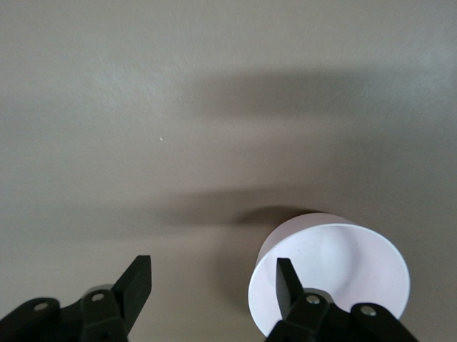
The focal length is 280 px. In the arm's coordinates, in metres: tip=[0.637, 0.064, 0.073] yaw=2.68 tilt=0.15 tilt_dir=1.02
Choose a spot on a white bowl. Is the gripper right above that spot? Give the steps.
White bowl: pixel (340, 258)
Spot straight below the gripper: (219, 228)
Gap right in the picture ≈ 0.100 m
Gap up in the picture ≈ -0.025 m
Picture right, in the arm's axes = (cos(yaw), sin(yaw)) = (cos(2.68), sin(2.68)) = (-0.895, 0.445)
Picture up, in the arm's axes = (-sin(yaw), cos(yaw)) = (-0.445, -0.895)
Move = gap right * picture right + gap up * picture up = 0.100 * (-0.895, 0.445) + (-0.025) * (-0.445, -0.895) = (-0.078, 0.067) m
Goal = tip + move = (0.637, 0.064) + (-0.078, 0.067) = (0.559, 0.131) m
Length of the move = sqrt((-0.078)^2 + 0.067^2) = 0.103 m
Lined up (within 0.02 m)? 0.103 >= 0.02, so no
